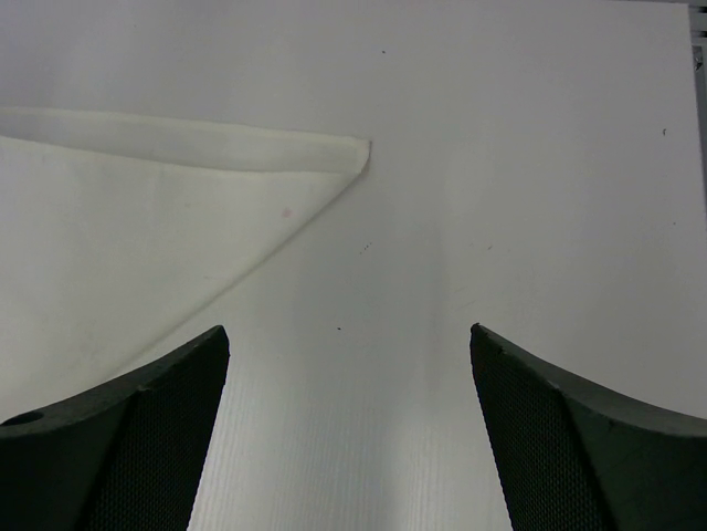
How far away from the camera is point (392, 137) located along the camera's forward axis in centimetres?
39.9

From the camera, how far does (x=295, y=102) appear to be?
1.354 feet

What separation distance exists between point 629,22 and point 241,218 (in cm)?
41.8

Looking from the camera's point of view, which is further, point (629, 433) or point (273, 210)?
point (273, 210)

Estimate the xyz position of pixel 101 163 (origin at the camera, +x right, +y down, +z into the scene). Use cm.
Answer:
(-23.8, -9.8, 40.7)

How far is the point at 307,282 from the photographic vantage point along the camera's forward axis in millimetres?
370

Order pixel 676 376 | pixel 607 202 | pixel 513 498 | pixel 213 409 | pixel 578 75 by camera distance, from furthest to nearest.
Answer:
1. pixel 578 75
2. pixel 607 202
3. pixel 676 376
4. pixel 213 409
5. pixel 513 498

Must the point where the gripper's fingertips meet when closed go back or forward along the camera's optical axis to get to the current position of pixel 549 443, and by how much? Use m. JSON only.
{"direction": "back", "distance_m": 0.062}

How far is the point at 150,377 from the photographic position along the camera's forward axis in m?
0.096

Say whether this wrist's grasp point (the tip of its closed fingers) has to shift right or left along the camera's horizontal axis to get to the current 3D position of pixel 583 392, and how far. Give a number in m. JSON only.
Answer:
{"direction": "right", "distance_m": 0.049}

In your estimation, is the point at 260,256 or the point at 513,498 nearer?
the point at 513,498

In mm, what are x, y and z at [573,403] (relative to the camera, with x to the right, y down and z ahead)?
(41, 25, 79)

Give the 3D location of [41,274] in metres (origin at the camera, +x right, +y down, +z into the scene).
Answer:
(-0.278, 0.007, 0.383)

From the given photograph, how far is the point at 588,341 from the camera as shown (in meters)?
0.347

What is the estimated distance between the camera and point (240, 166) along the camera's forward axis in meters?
0.399

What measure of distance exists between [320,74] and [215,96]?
0.343 feet

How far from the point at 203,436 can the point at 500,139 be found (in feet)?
1.193

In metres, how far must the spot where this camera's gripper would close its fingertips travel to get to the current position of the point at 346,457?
0.225

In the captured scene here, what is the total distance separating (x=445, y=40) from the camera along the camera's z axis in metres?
0.422

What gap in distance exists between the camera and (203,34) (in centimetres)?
43.8

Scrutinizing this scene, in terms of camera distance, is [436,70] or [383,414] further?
[436,70]

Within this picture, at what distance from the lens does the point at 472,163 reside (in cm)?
38.9

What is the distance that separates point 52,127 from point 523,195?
453 mm

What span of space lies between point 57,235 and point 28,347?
102mm

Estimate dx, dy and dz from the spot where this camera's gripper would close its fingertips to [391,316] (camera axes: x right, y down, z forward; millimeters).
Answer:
(35, 21, 211)

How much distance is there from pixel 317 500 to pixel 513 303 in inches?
8.65

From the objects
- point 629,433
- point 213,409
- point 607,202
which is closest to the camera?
point 629,433
